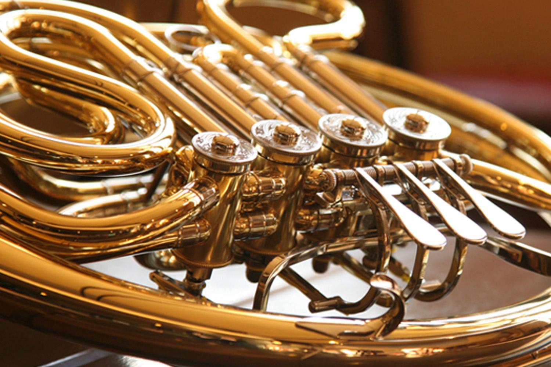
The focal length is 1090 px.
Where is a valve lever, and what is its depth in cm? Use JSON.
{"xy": [402, 213], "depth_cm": 57.9}
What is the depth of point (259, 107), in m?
0.703
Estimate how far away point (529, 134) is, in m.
0.816
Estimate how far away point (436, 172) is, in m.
0.650
